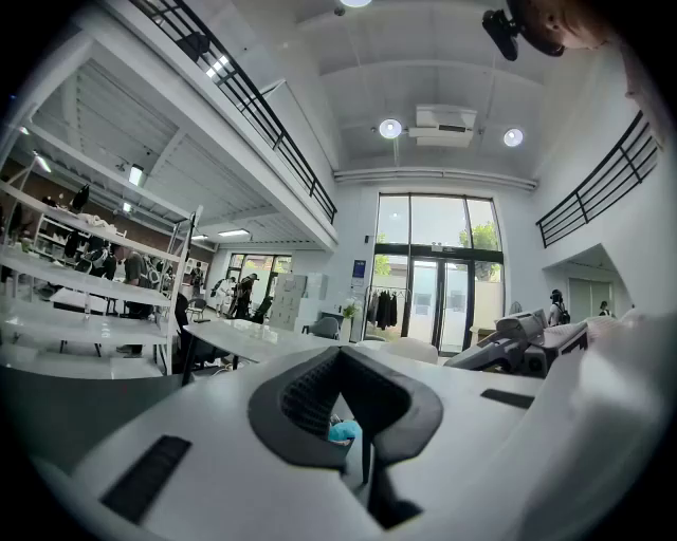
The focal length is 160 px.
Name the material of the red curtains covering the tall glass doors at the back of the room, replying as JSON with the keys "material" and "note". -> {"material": null, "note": "There are no red curtains over the tall glass doors; the glass is uncovered."}
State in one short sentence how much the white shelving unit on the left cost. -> I can't tell from the photo how much the shelving unit cost.
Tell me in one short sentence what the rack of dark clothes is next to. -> The rack of dark clothes is next to the tall glass doors.
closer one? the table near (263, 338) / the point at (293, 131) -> the table near (263, 338)
